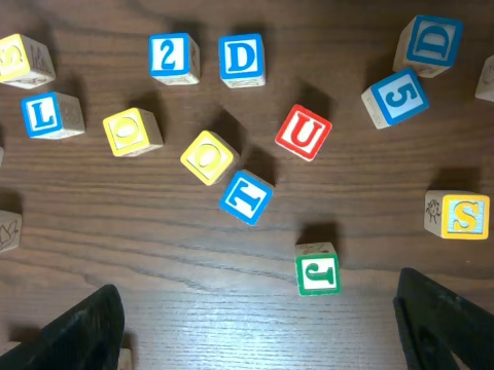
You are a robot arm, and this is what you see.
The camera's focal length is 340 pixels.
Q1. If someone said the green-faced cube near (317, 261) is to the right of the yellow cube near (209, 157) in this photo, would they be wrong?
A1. no

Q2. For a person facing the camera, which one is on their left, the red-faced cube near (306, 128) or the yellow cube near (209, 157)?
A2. the red-faced cube

